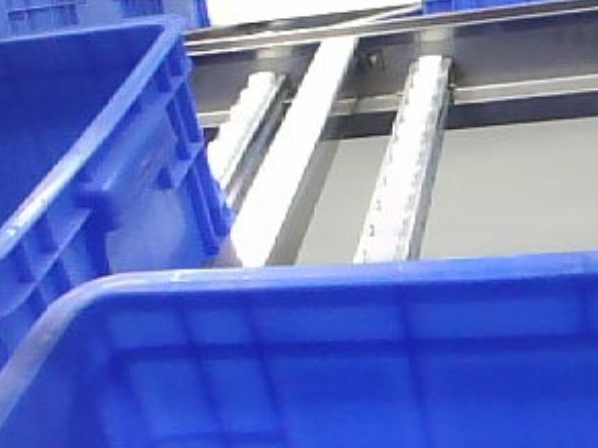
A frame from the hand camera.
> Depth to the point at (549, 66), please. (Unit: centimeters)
102.7 cm
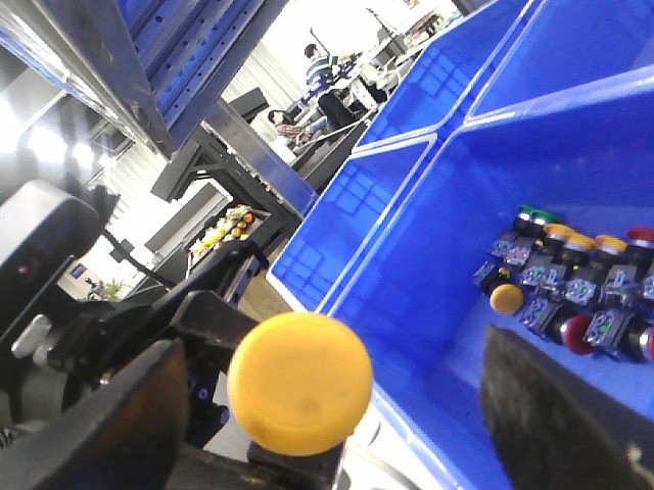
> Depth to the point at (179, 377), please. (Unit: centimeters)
10.9 cm
